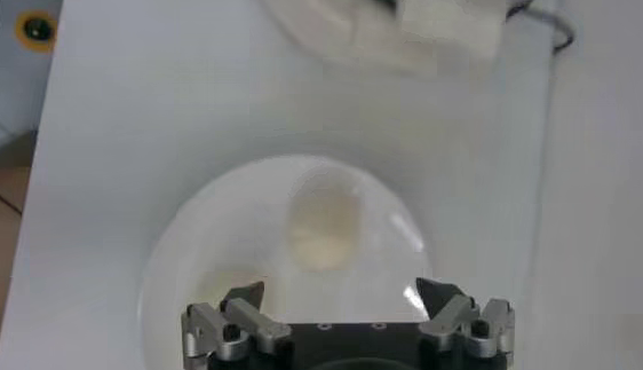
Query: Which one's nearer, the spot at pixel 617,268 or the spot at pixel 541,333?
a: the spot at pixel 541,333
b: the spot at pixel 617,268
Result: b
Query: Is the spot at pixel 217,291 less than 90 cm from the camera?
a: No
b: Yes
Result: b
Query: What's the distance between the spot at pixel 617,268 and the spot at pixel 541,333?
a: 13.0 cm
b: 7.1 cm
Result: a
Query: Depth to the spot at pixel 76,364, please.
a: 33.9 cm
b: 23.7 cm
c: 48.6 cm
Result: a
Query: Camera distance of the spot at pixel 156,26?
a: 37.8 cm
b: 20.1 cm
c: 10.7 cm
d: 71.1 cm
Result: a
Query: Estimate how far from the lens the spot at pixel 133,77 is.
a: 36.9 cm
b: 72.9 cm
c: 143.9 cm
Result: a
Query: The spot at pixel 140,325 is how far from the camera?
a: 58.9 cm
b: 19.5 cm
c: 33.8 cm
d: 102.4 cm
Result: c
